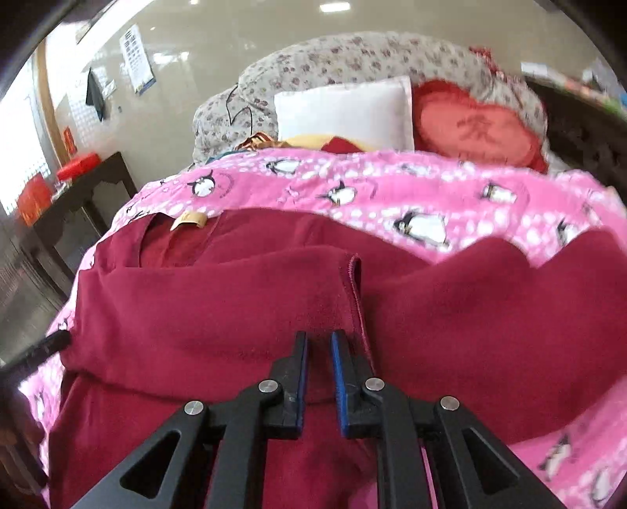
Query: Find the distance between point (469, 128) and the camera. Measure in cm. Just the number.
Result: 44.6
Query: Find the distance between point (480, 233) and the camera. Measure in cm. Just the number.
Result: 18.1
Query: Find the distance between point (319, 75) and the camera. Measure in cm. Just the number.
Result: 55.4
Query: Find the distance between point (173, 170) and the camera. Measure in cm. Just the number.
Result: 120.8
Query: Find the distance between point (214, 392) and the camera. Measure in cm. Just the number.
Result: 12.1
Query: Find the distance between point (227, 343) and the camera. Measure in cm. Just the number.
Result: 13.4
